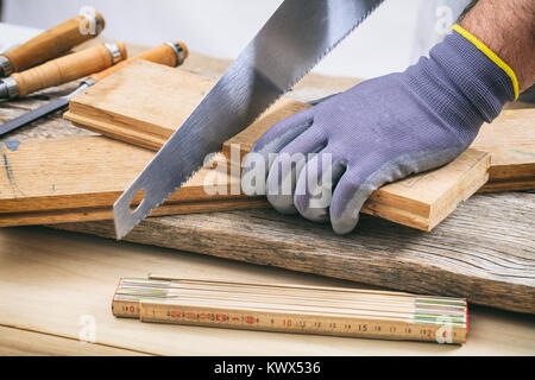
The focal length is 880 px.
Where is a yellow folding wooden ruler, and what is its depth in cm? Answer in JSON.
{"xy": [294, 309], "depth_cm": 59.4}
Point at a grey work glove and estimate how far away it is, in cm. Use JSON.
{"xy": [378, 134], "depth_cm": 61.1}
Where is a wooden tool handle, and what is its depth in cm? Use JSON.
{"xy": [67, 69], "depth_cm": 82.4}
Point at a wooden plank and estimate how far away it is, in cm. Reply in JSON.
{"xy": [176, 105], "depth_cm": 71.3}
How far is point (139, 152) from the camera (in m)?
0.69
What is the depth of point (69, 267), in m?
0.65
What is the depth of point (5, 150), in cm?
69.4
